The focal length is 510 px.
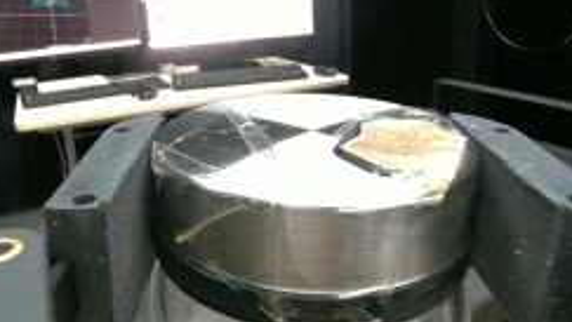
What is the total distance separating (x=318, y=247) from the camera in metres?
0.072

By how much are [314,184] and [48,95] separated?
1738mm

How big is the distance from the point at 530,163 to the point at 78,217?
0.228 feet

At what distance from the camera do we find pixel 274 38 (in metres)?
2.022

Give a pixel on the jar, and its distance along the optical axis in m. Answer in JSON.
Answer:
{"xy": [316, 193], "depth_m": 0.073}

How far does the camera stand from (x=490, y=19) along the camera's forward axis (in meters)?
1.352

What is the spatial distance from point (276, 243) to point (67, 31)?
194.4 cm

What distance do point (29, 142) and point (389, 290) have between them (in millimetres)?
2131

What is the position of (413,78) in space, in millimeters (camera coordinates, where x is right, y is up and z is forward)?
(344, 227, 1403)

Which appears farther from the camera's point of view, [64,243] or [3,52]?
[3,52]

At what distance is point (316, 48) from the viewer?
7.869ft

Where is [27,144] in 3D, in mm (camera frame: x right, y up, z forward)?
(-1019, 64, 1938)

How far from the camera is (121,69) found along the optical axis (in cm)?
196.8

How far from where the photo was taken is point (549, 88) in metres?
1.298

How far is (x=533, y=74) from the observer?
4.351 feet

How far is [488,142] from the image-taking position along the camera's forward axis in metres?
0.091

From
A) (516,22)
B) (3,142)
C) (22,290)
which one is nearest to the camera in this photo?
(22,290)

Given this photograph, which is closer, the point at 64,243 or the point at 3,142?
the point at 64,243
